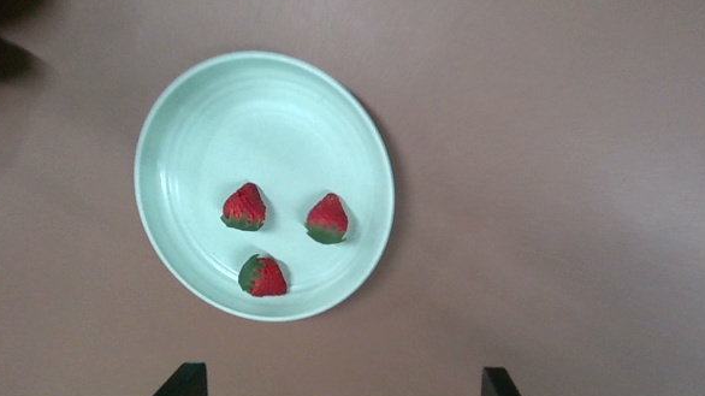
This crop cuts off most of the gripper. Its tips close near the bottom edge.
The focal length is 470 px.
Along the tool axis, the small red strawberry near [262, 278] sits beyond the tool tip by 18.9 centimetres.
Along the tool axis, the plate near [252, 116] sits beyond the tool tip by 19.7 centimetres.
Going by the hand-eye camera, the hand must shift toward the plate up.
